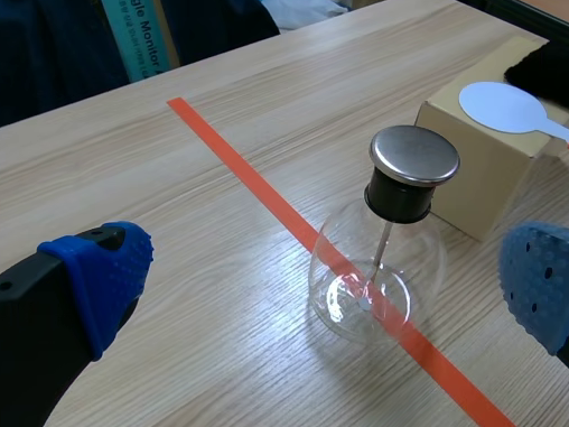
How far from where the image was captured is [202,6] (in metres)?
0.622

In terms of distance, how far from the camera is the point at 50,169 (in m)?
0.451

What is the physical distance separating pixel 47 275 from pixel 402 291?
0.807 ft

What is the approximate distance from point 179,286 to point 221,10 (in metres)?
0.472

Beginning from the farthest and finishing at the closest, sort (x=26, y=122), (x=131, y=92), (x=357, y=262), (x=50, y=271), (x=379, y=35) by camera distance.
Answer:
1. (x=379, y=35)
2. (x=131, y=92)
3. (x=26, y=122)
4. (x=357, y=262)
5. (x=50, y=271)

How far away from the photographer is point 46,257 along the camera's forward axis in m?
0.085

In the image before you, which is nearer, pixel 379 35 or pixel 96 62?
pixel 96 62

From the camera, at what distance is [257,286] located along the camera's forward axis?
1.180ft

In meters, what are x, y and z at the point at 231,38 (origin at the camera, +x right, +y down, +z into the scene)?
(-0.084, -0.275, 0.699)

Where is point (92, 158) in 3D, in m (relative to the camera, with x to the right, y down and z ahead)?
(-0.201, -0.057, 0.464)

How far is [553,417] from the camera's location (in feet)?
0.953

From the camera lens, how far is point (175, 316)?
0.340 metres

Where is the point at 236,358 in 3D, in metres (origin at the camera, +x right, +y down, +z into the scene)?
(-0.035, 0.105, 0.318)

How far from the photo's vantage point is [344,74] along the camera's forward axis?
0.579 m

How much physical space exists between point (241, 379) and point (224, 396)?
0.016 m

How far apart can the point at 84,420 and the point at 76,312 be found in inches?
9.83

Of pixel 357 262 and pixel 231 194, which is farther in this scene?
pixel 231 194

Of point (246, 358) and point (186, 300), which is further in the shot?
point (186, 300)

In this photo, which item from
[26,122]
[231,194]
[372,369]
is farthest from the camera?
[26,122]

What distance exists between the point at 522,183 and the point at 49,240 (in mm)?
399

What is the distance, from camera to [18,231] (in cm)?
39.6

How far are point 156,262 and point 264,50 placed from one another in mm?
371

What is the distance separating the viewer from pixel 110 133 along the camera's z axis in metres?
0.490
